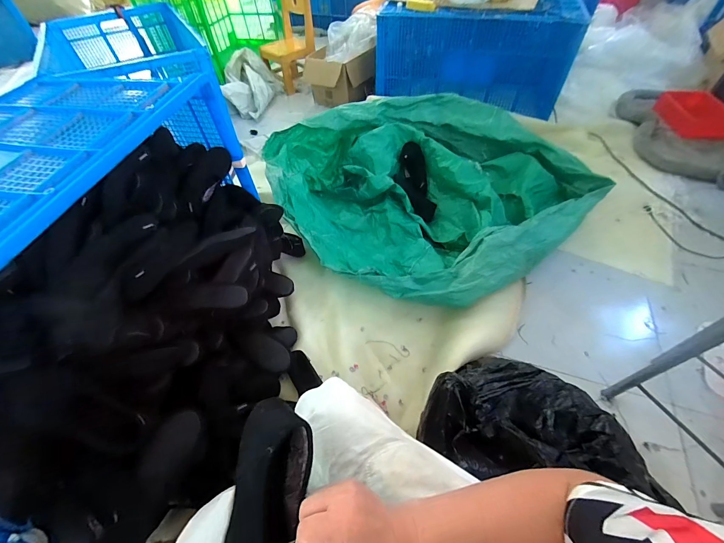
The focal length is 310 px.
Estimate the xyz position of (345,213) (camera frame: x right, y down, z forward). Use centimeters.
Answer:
(-7.3, -25.8, 138.6)

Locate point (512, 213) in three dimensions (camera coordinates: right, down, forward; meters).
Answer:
(0.631, -0.245, 1.311)

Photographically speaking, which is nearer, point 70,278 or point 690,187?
point 70,278

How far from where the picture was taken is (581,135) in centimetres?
177.7

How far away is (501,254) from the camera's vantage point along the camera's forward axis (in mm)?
1055

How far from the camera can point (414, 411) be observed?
90.2 centimetres

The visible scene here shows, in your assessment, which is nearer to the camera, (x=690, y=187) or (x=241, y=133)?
(x=690, y=187)

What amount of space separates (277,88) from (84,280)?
2.03 metres

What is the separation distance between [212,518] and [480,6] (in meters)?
2.18

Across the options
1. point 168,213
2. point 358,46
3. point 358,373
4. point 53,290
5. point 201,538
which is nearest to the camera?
point 201,538

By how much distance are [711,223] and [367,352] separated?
1.69 meters

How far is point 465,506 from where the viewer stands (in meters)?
0.33

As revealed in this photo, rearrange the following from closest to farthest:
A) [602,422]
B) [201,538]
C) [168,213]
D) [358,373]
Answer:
[201,538]
[602,422]
[168,213]
[358,373]

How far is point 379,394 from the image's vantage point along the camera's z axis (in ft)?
3.10

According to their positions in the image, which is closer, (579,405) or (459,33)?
(579,405)

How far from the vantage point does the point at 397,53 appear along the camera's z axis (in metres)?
1.74

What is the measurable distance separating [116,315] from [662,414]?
135.5 centimetres

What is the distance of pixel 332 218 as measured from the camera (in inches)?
53.11

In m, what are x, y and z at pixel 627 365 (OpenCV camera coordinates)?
(0.942, 0.332, 1.107)

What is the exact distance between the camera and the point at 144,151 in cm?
79.4

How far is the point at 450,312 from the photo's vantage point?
1054 mm

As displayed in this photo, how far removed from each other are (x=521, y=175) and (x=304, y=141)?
99.0 cm

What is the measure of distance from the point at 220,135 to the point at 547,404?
1163 millimetres
